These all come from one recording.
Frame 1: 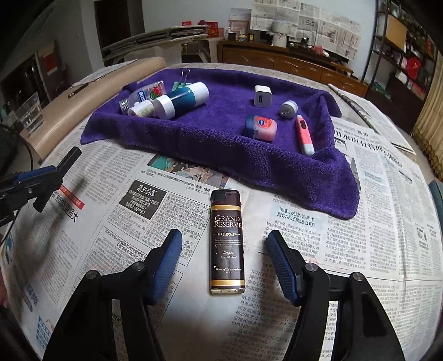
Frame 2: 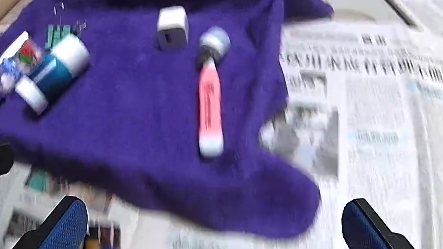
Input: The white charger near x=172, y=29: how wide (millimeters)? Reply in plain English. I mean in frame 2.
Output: The real-world width of the white charger near x=172, y=29 is close to 28 mm.
